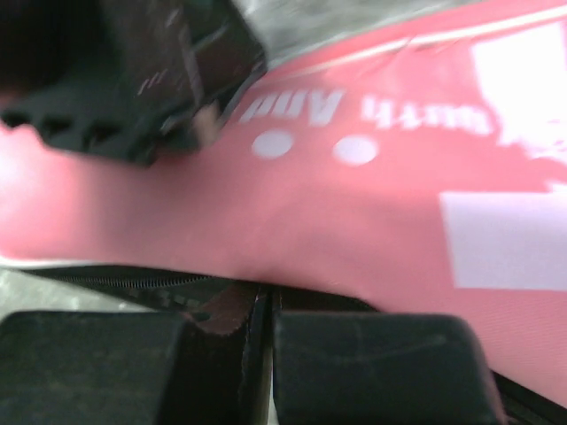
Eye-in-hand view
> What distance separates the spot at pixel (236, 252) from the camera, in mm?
129
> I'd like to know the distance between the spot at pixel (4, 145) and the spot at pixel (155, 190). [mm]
81
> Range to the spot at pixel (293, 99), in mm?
146
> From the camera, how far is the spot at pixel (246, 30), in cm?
13.7
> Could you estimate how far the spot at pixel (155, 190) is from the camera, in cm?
14.5
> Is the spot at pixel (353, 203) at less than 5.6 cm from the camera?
no
